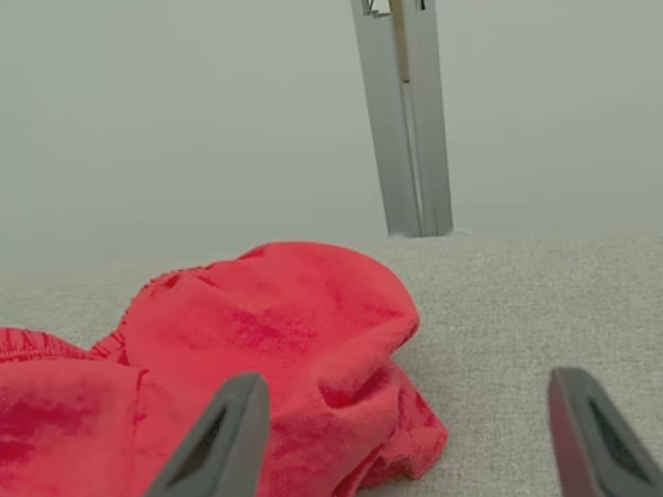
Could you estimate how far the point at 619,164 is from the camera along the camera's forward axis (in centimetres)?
70.2

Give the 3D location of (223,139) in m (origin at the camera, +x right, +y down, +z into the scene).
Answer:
(-0.117, -0.117, 0.799)

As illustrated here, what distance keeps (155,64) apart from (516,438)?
0.639 meters

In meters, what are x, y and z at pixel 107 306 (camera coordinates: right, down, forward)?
(-0.136, 0.036, 0.436)

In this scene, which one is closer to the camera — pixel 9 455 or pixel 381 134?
pixel 9 455

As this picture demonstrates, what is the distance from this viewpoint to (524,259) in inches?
16.02

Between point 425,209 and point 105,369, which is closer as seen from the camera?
point 105,369

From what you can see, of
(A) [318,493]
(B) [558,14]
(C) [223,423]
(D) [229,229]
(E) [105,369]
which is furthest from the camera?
(D) [229,229]

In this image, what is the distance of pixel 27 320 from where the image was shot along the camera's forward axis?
43.5 cm

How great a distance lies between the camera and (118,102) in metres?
0.813

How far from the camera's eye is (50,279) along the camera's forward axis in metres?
0.501

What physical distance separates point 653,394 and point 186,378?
18.2cm

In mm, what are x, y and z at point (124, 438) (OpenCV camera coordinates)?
(-62, 57, 209)

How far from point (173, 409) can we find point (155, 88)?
2.091 ft

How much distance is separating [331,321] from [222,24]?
55.2 centimetres

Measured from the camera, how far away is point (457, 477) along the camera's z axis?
0.247 m

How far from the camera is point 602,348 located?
0.304m

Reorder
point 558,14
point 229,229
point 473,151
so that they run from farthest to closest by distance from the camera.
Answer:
point 229,229 → point 473,151 → point 558,14

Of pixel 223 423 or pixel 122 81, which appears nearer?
pixel 223 423

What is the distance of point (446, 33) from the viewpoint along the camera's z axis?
69.4 centimetres

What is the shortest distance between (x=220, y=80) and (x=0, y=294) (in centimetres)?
36.6

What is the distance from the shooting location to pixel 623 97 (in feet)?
2.217

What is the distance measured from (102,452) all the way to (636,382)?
0.206 metres
